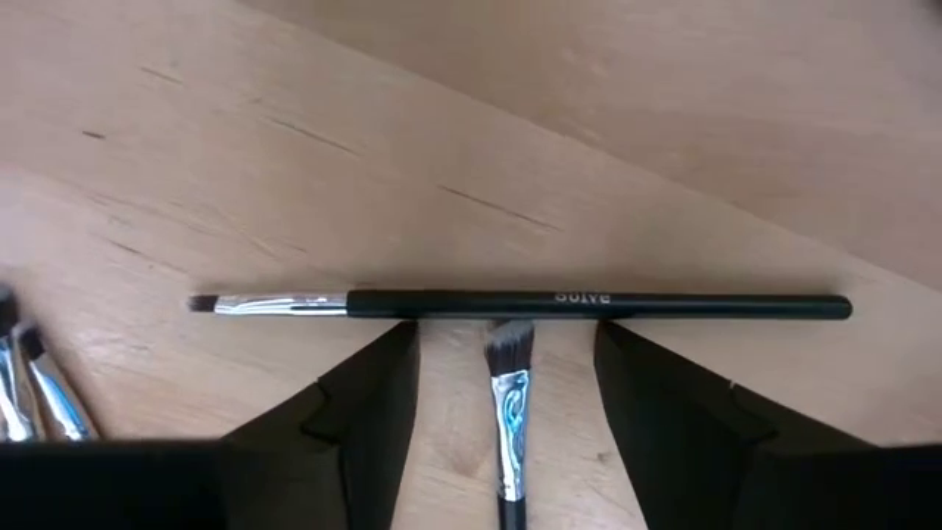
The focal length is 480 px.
In the wrist view, how should the gripper be shifted to sit in line with the thin dark-handled paintbrush at pixel column 508, row 351? Reply in plain English. 0.1 cm to the left and 0.2 cm down to line up with the thin dark-handled paintbrush at pixel column 508, row 351.
how far away is the thin dark-handled paintbrush at pixel column 508, row 351 from the camera in this shot
Reply in plain English. Maybe 11.0 cm.
